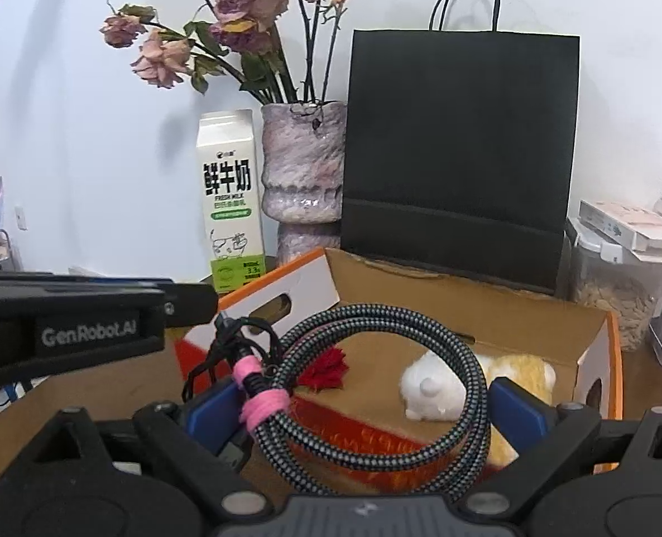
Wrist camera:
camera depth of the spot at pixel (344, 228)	19.5 inches
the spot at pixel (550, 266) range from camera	14.9 inches
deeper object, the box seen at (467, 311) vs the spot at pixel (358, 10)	the spot at pixel (358, 10)
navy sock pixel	not visible
